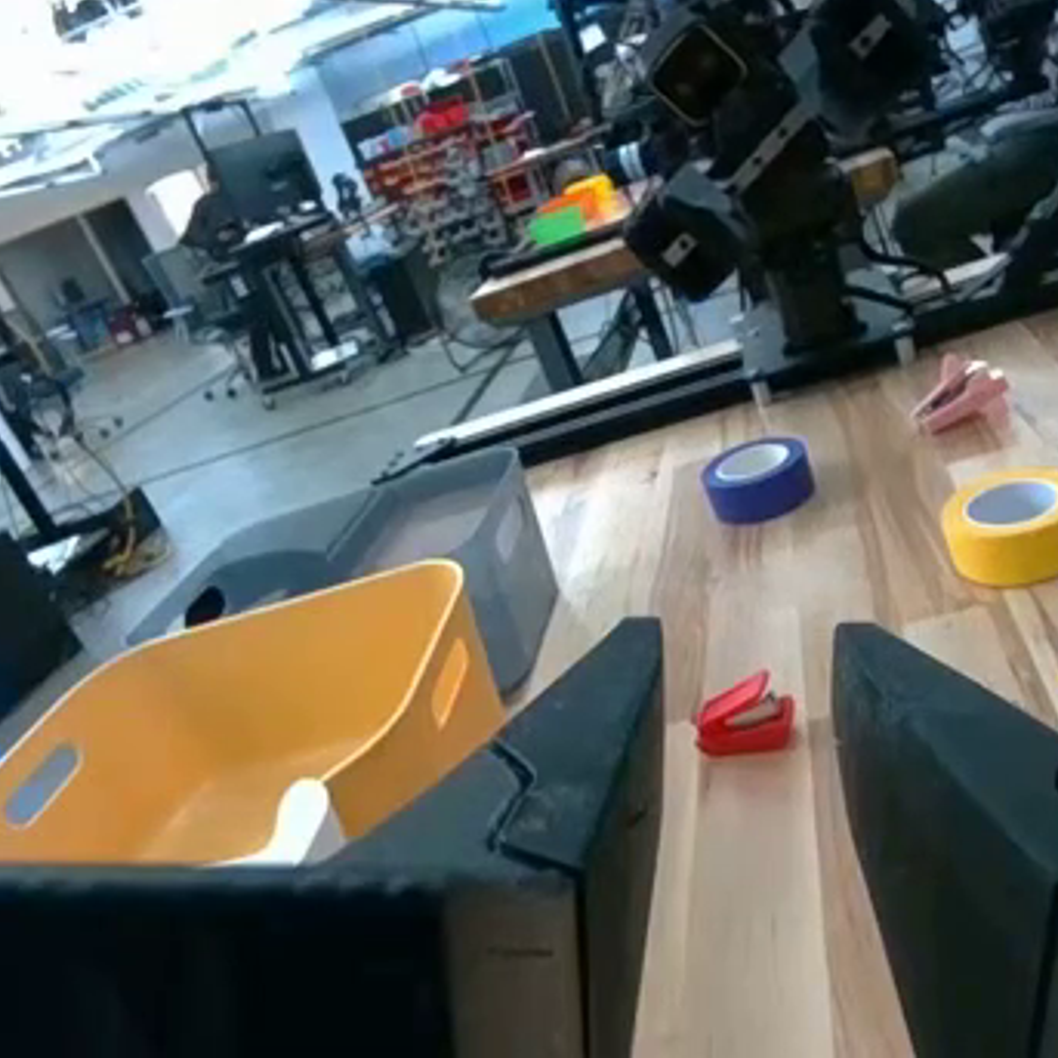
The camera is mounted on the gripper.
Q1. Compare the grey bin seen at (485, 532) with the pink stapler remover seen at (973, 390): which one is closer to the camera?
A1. The grey bin

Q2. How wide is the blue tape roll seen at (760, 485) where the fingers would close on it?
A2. 6.0 cm

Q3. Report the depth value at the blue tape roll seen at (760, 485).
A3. 56.4 cm

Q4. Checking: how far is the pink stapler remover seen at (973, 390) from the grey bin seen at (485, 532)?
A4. 29.9 cm

